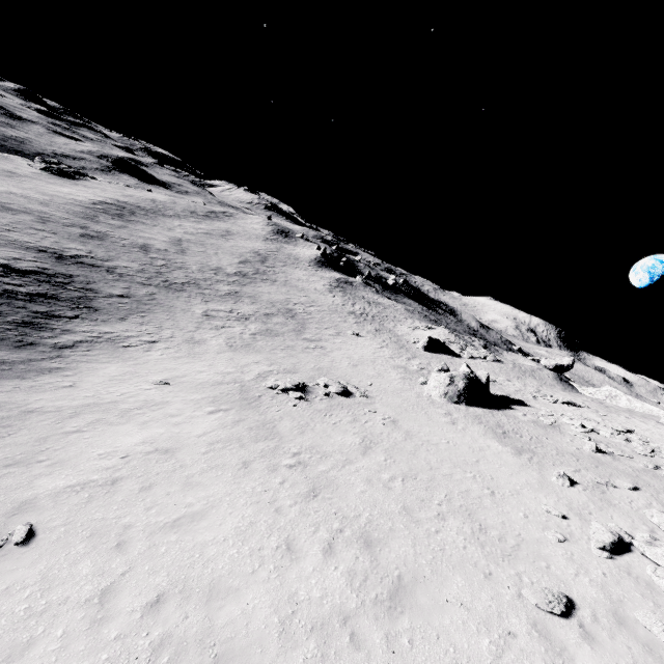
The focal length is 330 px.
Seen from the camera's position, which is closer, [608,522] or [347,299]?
[608,522]

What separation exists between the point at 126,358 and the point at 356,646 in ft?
69.5

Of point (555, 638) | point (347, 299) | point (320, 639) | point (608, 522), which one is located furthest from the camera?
point (347, 299)

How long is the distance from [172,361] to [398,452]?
655 inches

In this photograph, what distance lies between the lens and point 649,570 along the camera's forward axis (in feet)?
31.0

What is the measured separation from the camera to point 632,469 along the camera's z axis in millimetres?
16297

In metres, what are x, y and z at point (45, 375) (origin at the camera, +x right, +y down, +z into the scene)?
(-14.55, 2.18, 16.84)

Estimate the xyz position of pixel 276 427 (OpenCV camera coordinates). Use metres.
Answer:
(-2.70, 4.66, 16.12)

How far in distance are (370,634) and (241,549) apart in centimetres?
375

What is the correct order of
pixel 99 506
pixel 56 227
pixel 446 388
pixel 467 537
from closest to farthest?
pixel 99 506 → pixel 467 537 → pixel 446 388 → pixel 56 227

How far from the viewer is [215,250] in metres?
71.6

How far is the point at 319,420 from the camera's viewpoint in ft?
58.2

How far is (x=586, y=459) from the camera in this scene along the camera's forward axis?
668 inches

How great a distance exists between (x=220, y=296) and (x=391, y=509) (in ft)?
134

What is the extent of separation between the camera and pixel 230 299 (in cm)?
4675

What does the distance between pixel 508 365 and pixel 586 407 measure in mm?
16034

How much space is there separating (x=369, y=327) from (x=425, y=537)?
1742 inches

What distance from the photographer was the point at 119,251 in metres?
46.5

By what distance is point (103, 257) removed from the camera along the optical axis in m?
41.0

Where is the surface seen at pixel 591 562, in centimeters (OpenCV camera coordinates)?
(764, 678, 976)

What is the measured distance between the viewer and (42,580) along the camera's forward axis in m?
7.30

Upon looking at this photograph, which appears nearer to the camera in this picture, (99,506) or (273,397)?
(99,506)
